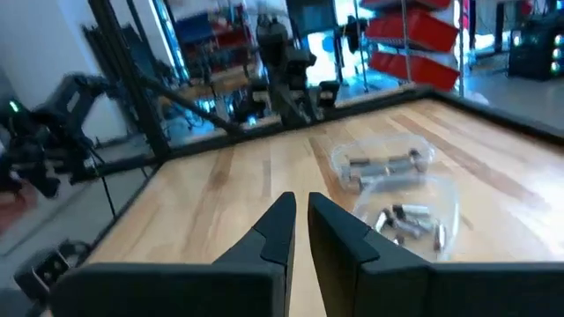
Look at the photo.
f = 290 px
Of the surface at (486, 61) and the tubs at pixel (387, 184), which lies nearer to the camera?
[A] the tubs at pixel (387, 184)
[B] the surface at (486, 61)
[A] the tubs at pixel (387, 184)
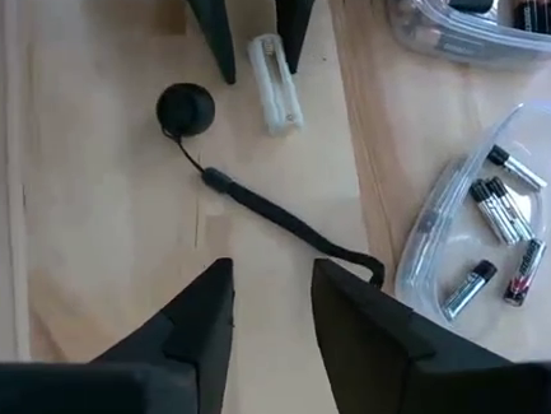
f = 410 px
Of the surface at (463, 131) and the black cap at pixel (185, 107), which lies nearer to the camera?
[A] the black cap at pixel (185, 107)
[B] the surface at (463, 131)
[A] the black cap at pixel (185, 107)
